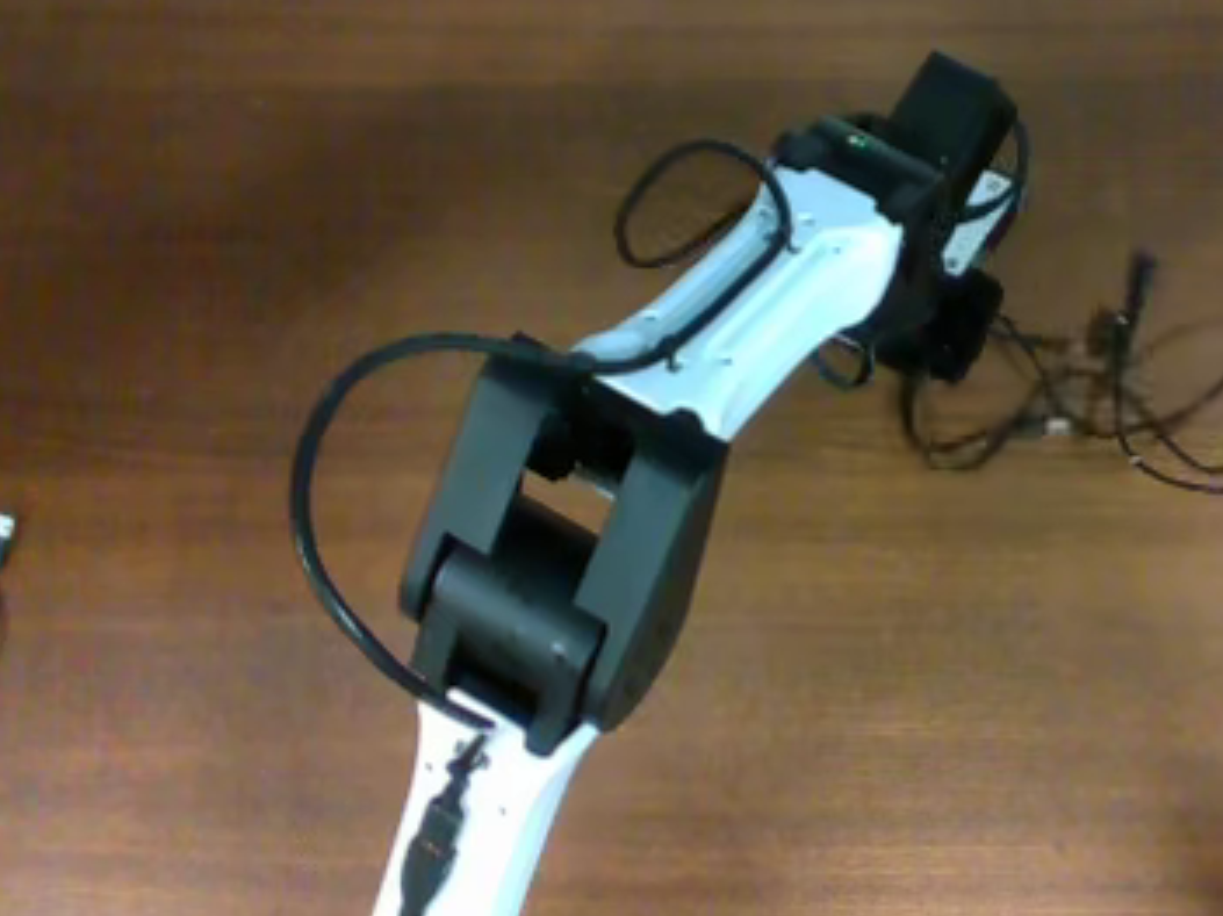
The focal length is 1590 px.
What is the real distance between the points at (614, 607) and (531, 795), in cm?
10.3
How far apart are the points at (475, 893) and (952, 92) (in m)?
0.424
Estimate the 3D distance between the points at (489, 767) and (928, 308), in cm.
35.3
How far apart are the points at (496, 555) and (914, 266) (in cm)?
25.0
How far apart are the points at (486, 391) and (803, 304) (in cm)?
13.6
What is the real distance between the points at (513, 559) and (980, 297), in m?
0.381
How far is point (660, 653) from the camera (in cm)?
59.3
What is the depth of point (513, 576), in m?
0.567
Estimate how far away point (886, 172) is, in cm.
69.8
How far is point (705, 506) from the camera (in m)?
0.550
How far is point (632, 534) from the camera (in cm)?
54.5
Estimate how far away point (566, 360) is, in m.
0.559
